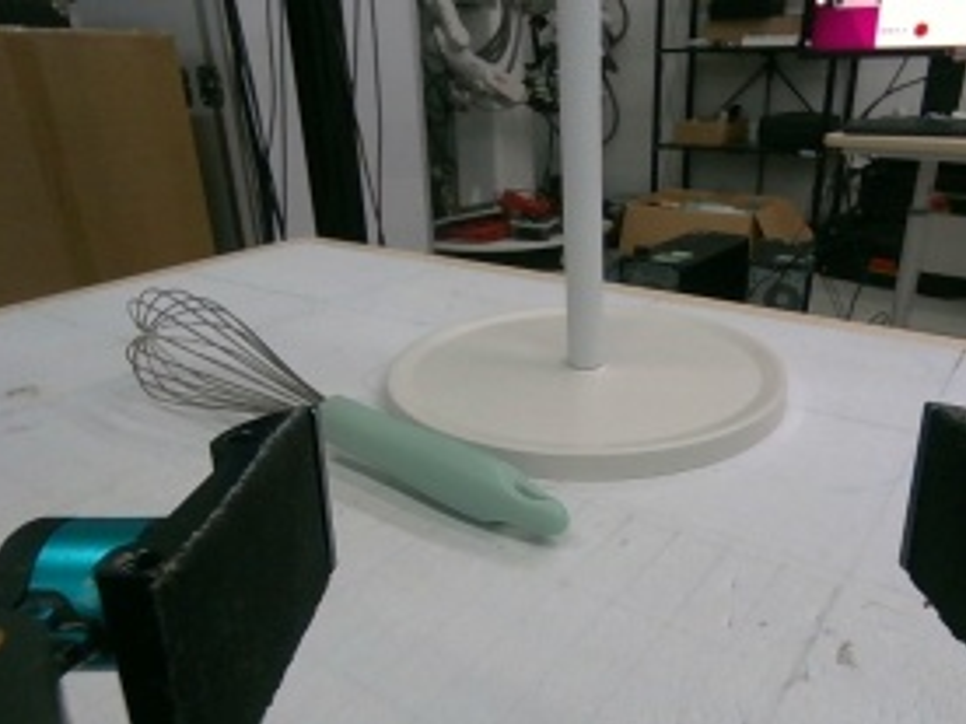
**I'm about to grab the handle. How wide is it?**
0.023 m

